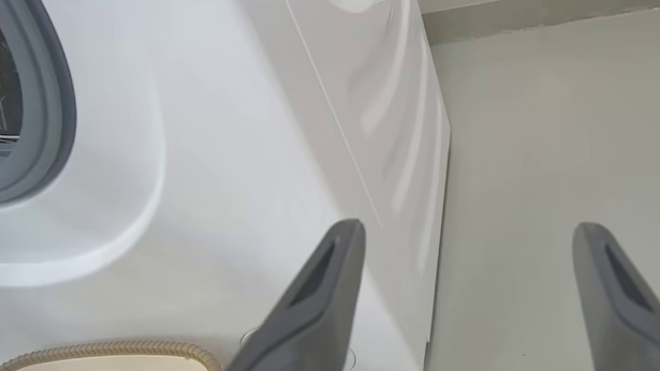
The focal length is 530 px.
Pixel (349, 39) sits 416 mm from the camera.
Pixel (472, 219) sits 663 mm from the camera.
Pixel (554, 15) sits 947 mm from the camera.
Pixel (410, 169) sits 551 mm from the camera.
